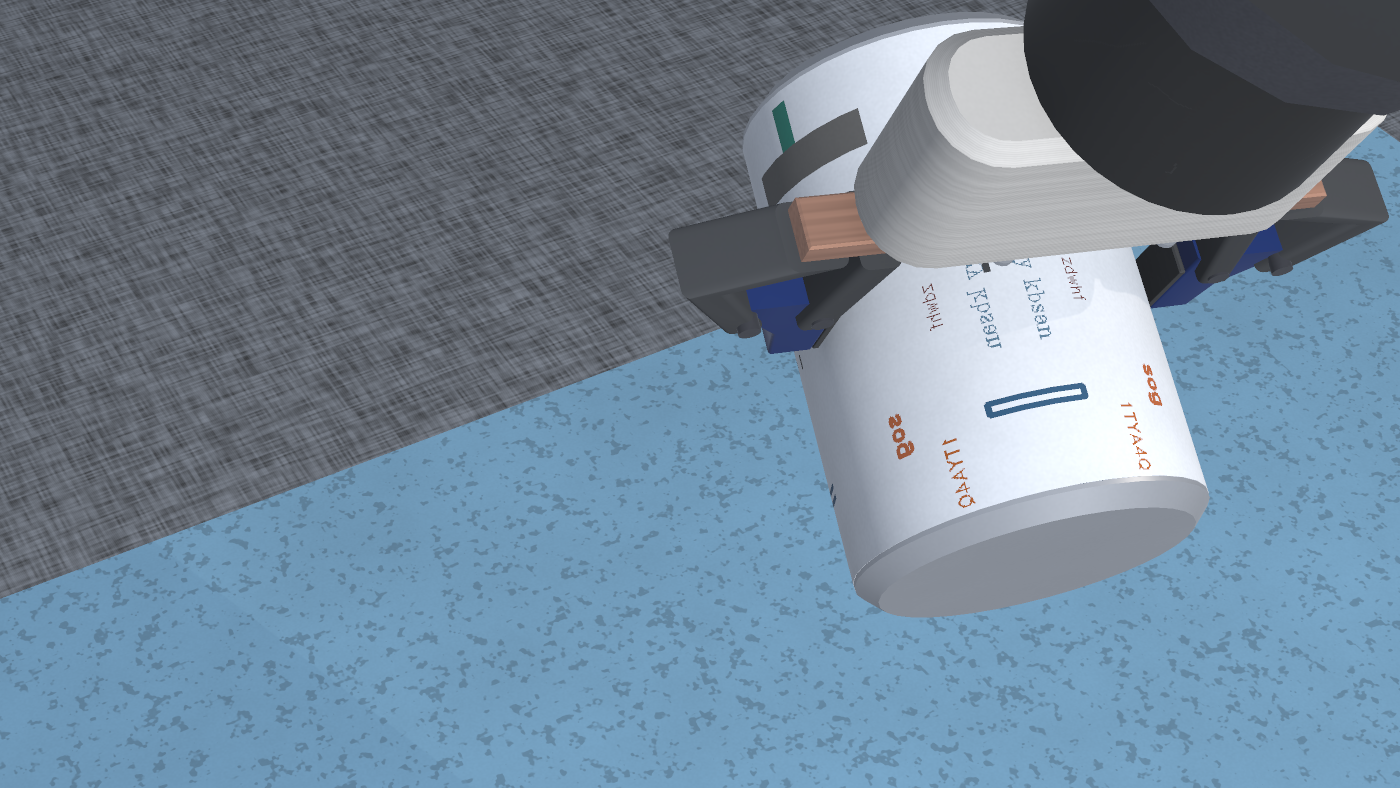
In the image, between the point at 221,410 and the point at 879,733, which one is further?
the point at 221,410

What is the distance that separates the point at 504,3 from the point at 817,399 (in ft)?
6.13

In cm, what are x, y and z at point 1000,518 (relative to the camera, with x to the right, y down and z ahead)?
(5.7, 2.3, 41.3)

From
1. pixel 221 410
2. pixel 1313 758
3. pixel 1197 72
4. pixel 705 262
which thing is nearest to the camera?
pixel 1197 72

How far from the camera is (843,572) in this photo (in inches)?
23.24

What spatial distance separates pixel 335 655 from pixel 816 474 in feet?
0.48

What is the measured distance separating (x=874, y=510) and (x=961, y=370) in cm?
3.3

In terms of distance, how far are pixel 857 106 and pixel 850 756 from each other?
180 millimetres

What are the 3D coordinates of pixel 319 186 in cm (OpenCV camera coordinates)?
(-35.1, -19.1, 201.8)

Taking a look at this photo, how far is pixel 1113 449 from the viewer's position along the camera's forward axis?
416 millimetres

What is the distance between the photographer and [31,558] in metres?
1.66

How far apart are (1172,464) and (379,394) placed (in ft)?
4.69

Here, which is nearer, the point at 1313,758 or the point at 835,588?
the point at 1313,758

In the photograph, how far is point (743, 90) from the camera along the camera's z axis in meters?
2.15

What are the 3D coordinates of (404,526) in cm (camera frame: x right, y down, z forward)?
(-8.1, 3.6, 60.0)

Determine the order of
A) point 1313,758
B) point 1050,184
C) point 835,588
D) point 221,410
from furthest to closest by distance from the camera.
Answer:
1. point 221,410
2. point 835,588
3. point 1313,758
4. point 1050,184

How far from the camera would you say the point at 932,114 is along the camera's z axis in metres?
0.36

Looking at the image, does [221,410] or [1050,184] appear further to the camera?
[221,410]

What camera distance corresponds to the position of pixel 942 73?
360 mm

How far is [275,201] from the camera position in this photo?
78.73 inches

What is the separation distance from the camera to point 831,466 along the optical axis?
44.5 centimetres

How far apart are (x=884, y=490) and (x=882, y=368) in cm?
2.4

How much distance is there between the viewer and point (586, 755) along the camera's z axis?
0.54 metres
